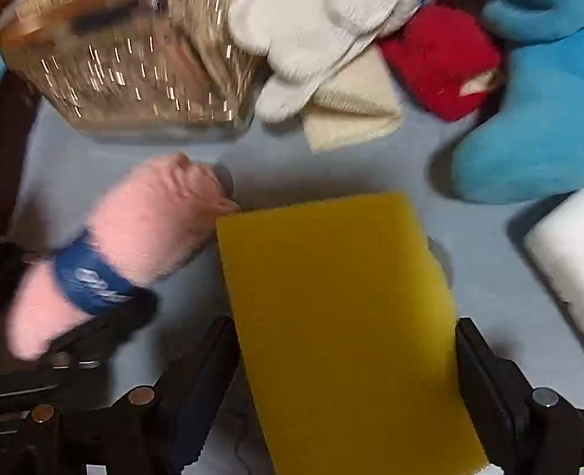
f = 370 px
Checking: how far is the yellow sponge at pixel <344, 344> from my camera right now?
Around 9.3 cm.
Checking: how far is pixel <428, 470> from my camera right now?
Around 8.0 cm.
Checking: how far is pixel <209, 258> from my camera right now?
Around 17.1 cm.
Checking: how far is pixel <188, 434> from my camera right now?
Around 7.5 cm.
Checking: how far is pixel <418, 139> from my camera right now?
Around 15.9 cm.
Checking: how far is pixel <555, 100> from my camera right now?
Around 10.7 cm.
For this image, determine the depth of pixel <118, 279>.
14.0 cm from the camera.
